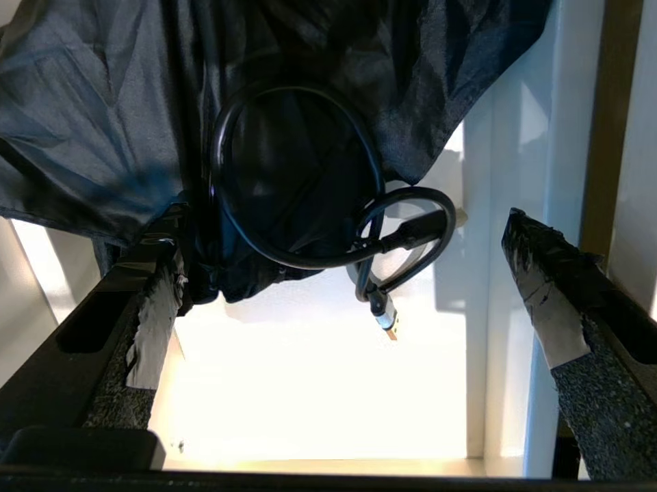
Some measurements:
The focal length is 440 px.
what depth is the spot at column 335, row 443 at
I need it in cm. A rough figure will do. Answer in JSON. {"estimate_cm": 28}
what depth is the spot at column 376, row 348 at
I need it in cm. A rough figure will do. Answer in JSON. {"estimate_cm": 25}
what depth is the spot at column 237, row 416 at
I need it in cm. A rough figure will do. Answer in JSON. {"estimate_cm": 27}
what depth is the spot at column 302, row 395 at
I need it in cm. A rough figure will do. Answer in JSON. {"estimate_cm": 26}
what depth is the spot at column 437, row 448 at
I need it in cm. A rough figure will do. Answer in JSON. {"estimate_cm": 28}
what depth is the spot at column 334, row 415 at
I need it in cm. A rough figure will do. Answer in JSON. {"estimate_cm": 27}
